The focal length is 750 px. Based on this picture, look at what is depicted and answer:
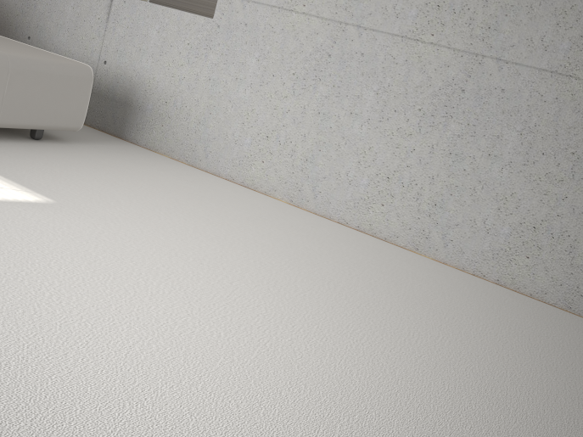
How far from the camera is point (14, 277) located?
2.47m

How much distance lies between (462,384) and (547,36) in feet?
7.17

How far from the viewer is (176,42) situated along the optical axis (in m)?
5.18

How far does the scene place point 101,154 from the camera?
4.76 metres

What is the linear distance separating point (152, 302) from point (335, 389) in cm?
71

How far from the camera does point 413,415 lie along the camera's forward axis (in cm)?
230

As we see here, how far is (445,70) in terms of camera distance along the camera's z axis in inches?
168

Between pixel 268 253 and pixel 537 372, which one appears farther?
pixel 268 253

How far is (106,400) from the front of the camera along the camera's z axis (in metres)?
1.90

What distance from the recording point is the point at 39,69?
4347 mm

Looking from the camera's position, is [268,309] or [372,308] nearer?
[268,309]

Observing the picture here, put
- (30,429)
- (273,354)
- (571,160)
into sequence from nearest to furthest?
(30,429) → (273,354) → (571,160)

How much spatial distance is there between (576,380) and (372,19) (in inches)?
94.9

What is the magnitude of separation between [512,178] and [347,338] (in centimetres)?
181

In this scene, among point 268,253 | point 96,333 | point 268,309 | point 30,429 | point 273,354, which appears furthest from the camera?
point 268,253

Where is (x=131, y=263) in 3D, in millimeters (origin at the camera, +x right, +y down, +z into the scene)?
(-623, 174, 2913)

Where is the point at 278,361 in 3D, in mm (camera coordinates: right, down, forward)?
(-41, 451, 2407)

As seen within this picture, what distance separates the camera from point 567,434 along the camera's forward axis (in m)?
2.49

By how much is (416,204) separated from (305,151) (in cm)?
80

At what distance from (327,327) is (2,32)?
450 centimetres

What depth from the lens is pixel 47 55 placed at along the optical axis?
466 cm

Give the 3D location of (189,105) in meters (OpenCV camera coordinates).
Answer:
(-0.71, -0.78, 5.15)
